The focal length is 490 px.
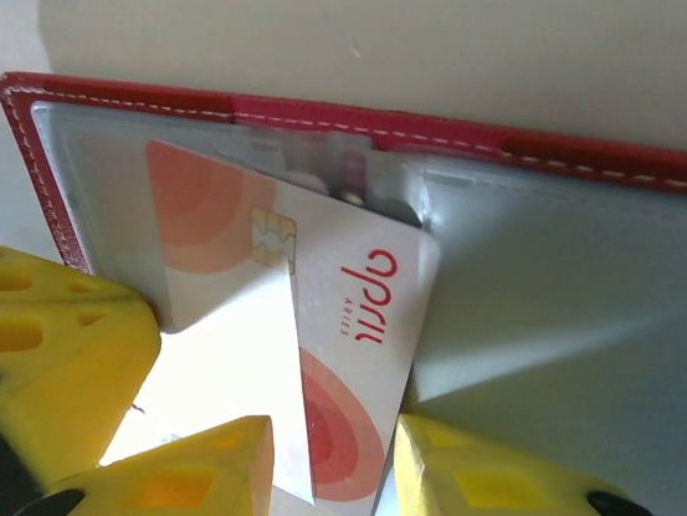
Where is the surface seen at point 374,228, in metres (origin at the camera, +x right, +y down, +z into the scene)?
(0.005, -0.004, 0.074)

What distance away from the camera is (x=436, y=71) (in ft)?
0.205

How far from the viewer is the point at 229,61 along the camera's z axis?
7.6 cm

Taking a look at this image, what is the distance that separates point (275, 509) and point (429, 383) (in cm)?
9.2

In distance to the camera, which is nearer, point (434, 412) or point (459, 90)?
point (459, 90)

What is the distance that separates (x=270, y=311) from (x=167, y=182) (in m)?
0.031

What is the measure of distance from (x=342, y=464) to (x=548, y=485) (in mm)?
55

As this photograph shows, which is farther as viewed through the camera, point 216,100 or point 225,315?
point 225,315

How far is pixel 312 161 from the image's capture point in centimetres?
7.4

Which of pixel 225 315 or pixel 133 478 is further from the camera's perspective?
pixel 225 315

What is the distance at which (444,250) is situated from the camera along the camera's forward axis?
71 millimetres

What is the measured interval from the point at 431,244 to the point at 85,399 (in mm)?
70

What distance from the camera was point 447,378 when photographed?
82mm

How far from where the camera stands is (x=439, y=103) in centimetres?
6.4

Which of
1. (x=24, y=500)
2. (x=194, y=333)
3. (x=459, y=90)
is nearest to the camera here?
(x=459, y=90)

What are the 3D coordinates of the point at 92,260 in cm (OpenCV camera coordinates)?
(-6.1, 0.1, 11.5)

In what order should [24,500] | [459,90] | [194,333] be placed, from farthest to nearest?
[194,333] → [24,500] → [459,90]

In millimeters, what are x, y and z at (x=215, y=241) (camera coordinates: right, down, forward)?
(-24, -3, 91)

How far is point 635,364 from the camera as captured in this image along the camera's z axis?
0.066 m

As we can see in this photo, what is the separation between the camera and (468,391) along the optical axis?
0.268ft

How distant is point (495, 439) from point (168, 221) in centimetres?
7.2

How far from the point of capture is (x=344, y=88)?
6.9 cm

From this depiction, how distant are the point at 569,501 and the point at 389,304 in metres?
0.036
